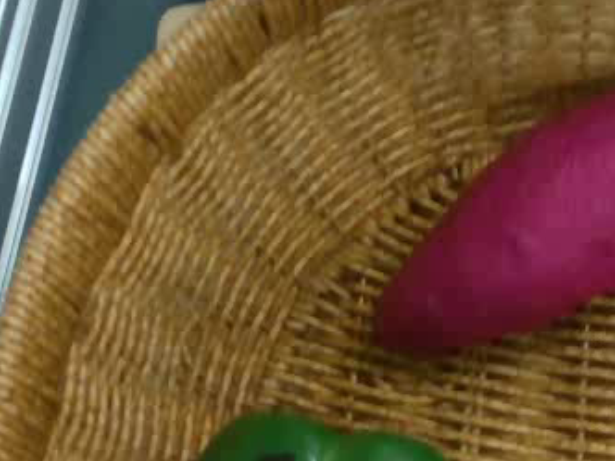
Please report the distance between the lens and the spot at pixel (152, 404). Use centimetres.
30.6

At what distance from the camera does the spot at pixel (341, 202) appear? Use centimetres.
32.7

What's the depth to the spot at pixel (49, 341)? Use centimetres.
29.1

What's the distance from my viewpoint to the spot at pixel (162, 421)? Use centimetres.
30.7

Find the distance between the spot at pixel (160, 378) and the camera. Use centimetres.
30.9

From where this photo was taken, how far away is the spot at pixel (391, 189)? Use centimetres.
32.9

